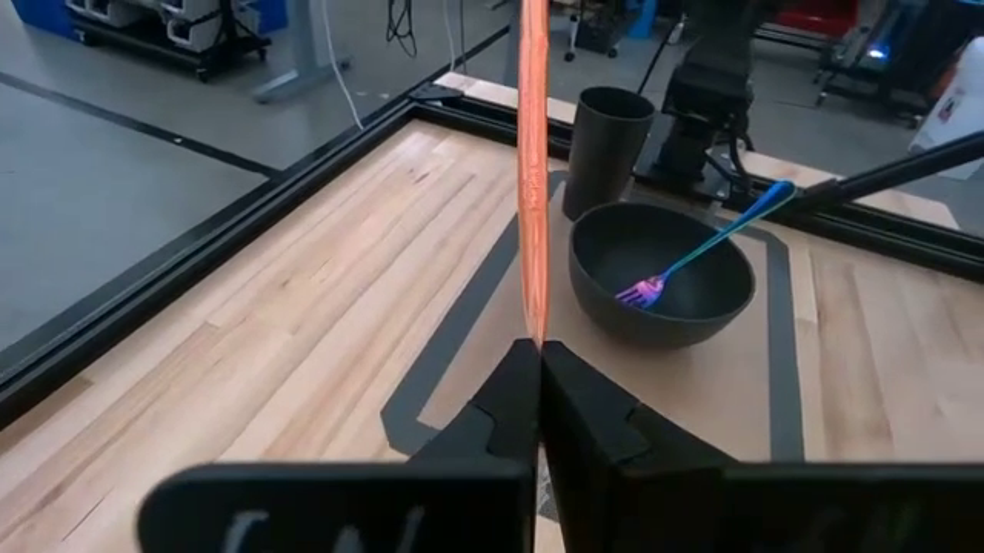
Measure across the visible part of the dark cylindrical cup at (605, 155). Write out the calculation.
Real span: about 6.4 cm
Opposite edges: (570, 148), (633, 162)
Span in the image = sqrt((633 - 570)^2 + (162 - 148)^2) = 65 px
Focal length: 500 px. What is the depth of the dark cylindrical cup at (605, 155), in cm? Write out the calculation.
Depth = focal length * real span / span in the image = 500 * 6.4 / 65 = 49.2 cm
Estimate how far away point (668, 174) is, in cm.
61.2
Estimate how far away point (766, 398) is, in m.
0.401
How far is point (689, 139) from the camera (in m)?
0.587
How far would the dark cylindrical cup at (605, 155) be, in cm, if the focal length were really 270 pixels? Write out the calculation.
Depth = focal length * real span / span in the image = 270 * 6.4 / 65 = 26.6 cm
